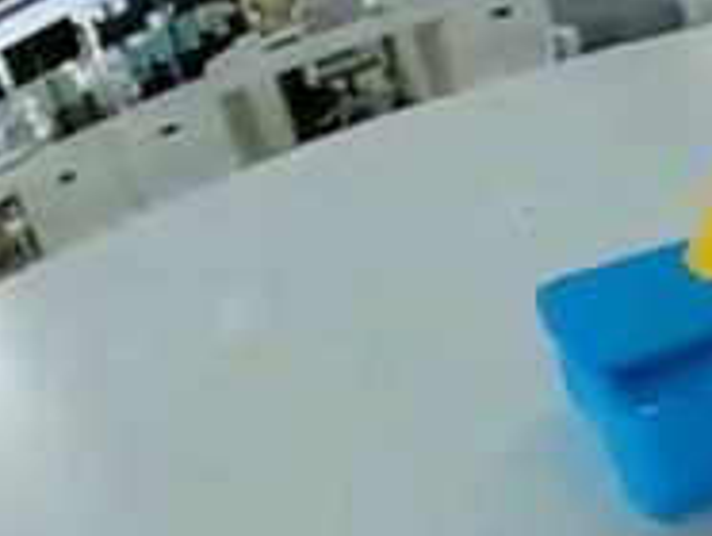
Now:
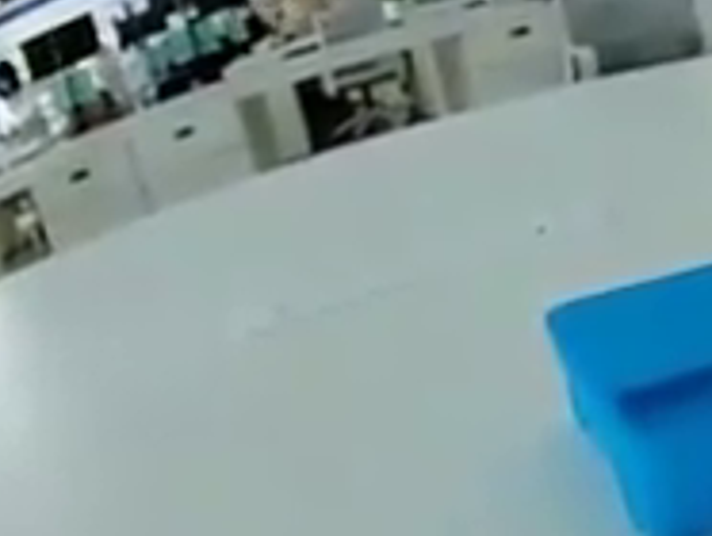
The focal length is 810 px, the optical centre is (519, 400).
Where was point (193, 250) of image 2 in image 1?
[182, 248]
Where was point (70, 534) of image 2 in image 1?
out of view
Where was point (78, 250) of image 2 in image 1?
[68, 254]
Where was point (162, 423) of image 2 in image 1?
[158, 422]
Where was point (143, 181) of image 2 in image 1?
[130, 181]
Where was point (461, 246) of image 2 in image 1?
[448, 231]
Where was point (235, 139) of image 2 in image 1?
[220, 134]
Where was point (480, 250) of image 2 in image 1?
[467, 234]
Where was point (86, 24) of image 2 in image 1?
[65, 27]
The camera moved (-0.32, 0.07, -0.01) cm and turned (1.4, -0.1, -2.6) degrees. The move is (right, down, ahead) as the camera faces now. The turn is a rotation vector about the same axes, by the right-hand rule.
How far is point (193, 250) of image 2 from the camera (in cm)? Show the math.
Match in image 1: (182, 248)
Lens distortion: too large to triangulate
Depth: about 79.3 cm
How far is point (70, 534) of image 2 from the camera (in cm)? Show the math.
Match in image 1: out of view, so can't triangulate
Depth: about 39.2 cm
